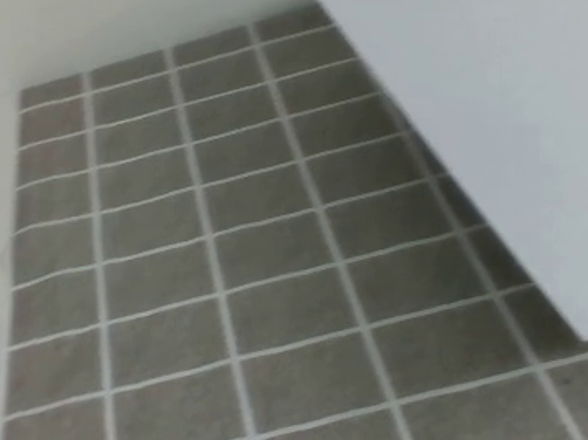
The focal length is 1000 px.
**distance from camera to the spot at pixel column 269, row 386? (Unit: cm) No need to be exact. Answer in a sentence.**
The range from the camera to the spot at pixel column 269, row 386 is 35 cm.

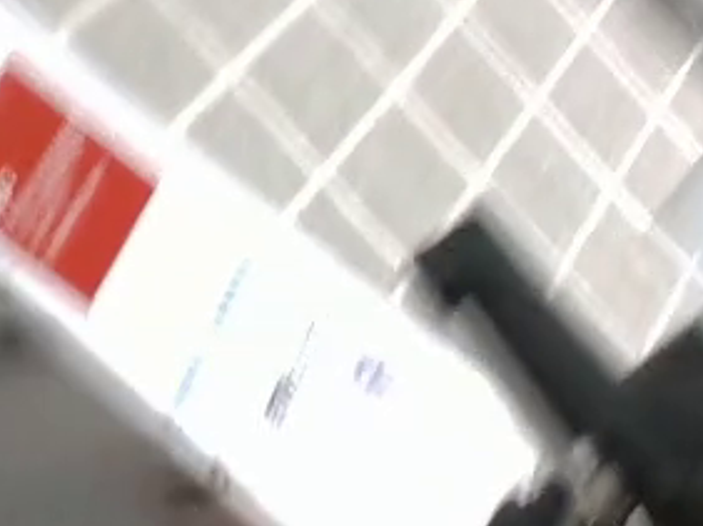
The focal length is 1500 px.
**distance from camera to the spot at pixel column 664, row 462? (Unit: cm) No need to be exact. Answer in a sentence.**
The range from the camera to the spot at pixel column 664, row 462 is 24 cm.

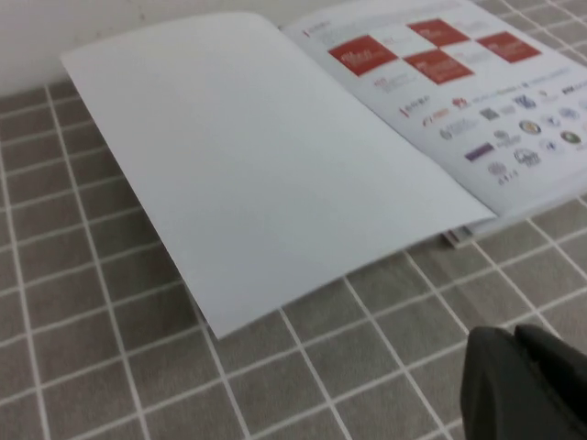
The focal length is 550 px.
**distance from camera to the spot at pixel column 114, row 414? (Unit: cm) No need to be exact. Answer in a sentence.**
The range from the camera to the spot at pixel column 114, row 414 is 31 cm.

